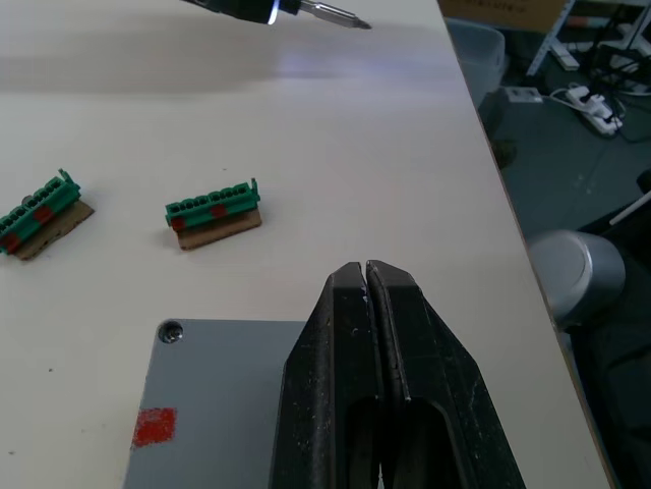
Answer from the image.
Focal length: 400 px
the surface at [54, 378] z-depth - 171 millimetres
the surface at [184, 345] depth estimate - 127 millimetres
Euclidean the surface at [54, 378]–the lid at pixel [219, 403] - 102 millimetres
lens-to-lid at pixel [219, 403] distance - 118 millimetres
